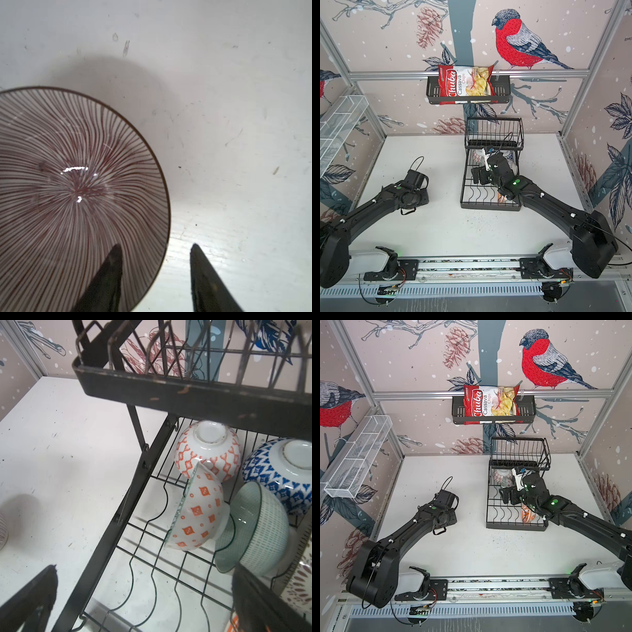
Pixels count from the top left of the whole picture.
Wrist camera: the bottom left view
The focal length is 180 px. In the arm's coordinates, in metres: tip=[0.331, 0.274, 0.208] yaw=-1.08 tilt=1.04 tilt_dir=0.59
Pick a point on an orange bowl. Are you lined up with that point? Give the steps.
Orange bowl: pixel (207, 449)
Spot straight below the gripper: (167, 587)
Offset right in the picture ~ 0.074 m
Offset up in the picture ~ 0.164 m
Picture right, in the arm's axes = (cos(yaw), sin(yaw)) = (cos(-1.08), sin(-1.08)) = (0.471, -0.882)
Picture up, in the arm's axes = (-sin(yaw), cos(yaw)) = (0.882, 0.471)
Move = offset right * picture right + offset up * picture up = 0.074 * (0.471, -0.882) + 0.164 * (0.882, 0.471) = (0.180, 0.012) m
New position = tip + move = (0.331, 0.274) + (0.180, 0.012) = (0.511, 0.286) m
Distance to move = sqrt(0.180**2 + 0.012**2) = 0.180 m
Lined up (within 0.02 m)? 0.180 >= 0.02, so no
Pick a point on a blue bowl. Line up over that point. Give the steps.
Blue bowl: pixel (288, 471)
Spot straight below the gripper: (167, 587)
Offset right in the picture ~ 0.168 m
Offset up in the picture ~ 0.119 m
Picture right, in the arm's axes = (cos(yaw), sin(yaw)) = (cos(-1.08), sin(-1.08)) = (0.471, -0.882)
Picture up, in the arm's axes = (-sin(yaw), cos(yaw)) = (0.882, 0.471)
Move = offset right * picture right + offset up * picture up = 0.168 * (0.471, -0.882) + 0.119 * (0.882, 0.471) = (0.184, -0.092) m
New position = tip + move = (0.331, 0.274) + (0.184, -0.092) = (0.515, 0.182) m
Distance to move = sqrt(0.184**2 + (-0.092)**2) = 0.206 m
Lined up before moving (within 0.02 m)? 0.206 >= 0.02, so no
